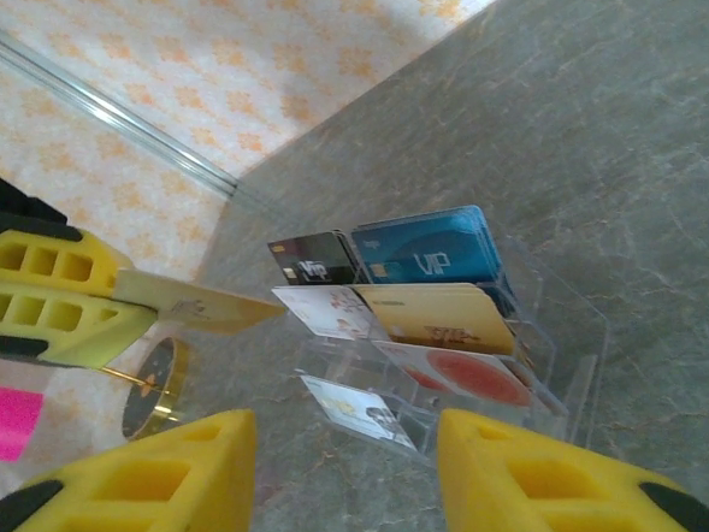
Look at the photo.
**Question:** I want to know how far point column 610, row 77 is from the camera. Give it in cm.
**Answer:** ~32.8 cm.

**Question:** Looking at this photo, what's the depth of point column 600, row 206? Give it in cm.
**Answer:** ~28.9 cm.

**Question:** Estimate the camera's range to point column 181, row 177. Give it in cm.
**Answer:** ~89.9 cm.

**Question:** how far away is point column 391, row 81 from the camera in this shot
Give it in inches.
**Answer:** ~23.1 in.

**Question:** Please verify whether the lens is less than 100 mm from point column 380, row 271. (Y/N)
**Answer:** N.

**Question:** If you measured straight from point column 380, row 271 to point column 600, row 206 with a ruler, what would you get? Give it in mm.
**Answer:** ~143 mm.

